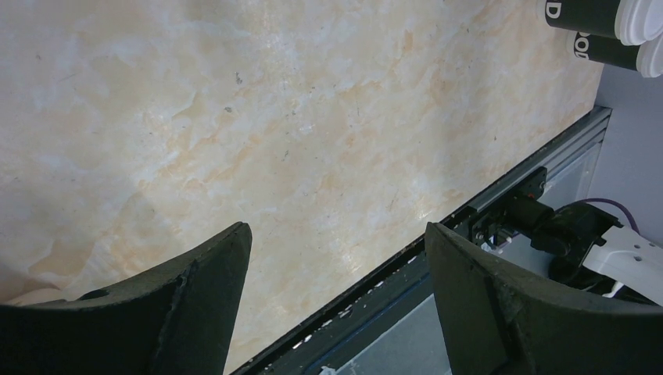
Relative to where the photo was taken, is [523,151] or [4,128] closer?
[4,128]

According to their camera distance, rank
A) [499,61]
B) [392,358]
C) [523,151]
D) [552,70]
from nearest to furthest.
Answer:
[499,61]
[552,70]
[523,151]
[392,358]

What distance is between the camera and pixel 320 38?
28.5cm

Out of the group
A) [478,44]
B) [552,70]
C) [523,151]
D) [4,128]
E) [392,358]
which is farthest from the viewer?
[392,358]

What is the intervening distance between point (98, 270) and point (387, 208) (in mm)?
306

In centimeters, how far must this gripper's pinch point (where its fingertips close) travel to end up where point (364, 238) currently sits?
29.0

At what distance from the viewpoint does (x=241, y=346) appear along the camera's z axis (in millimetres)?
397

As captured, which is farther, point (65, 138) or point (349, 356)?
point (349, 356)

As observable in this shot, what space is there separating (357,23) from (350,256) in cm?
27.1

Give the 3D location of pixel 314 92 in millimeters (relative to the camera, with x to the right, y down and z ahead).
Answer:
(-20, -86, 305)

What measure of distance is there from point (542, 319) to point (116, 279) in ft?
1.034

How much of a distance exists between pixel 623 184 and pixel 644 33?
0.517 m

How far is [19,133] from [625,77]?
87.3cm

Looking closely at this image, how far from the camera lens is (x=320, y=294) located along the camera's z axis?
17.11 inches

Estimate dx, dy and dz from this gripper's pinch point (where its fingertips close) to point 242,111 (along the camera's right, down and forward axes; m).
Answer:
(-0.077, -0.082, 0.128)

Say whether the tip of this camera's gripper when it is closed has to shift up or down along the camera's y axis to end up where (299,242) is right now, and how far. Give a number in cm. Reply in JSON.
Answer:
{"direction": "down", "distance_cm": 4.2}

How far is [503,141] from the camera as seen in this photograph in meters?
0.512

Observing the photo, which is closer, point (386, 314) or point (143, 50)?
point (143, 50)

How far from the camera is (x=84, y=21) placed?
20.1cm

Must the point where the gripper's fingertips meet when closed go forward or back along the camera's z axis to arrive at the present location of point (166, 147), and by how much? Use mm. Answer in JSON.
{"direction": "forward", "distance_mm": 108}

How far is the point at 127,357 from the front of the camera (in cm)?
6.3

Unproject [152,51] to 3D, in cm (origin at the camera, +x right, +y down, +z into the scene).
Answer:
(-12.5, -9.2, 22.5)

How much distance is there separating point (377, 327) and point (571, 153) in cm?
51.2

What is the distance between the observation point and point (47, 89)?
20.5 centimetres

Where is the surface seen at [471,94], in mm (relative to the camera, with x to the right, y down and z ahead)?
(168, -118, 423)

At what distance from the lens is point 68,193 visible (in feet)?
0.769

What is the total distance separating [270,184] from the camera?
0.321 meters
